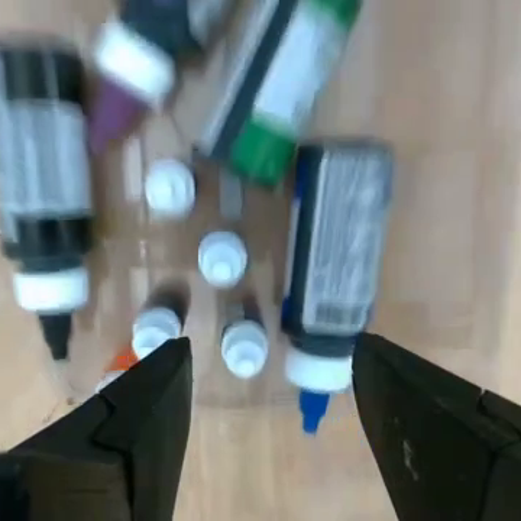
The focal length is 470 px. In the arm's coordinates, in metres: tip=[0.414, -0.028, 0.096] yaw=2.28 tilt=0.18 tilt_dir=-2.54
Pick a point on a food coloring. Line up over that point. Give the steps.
Food coloring: at (225, 261)
Where the gripper would land: (245, 271)
Offset right in the image ~ -0.009 m
Offset up in the image ~ 0.009 m
Image right, in the arm's axes = (cos(yaw), sin(yaw)) = (cos(2.28), sin(2.28)) = (-0.651, 0.759)
Image up, in the arm's axes = (-sin(yaw), cos(yaw)) = (-0.759, -0.651)
Move = offset right * image right + offset up * image up = -0.009 * (-0.651, 0.759) + 0.009 * (-0.759, -0.651) = (-0.001, -0.013) m
New position = tip + move = (0.414, -0.028) + (-0.001, -0.013) = (0.413, -0.041) m
Length of the move = sqrt((-0.001)**2 + (-0.013)**2) = 0.013 m
Lined up already (within 0.02 m)? 0.013 < 0.02, so yes
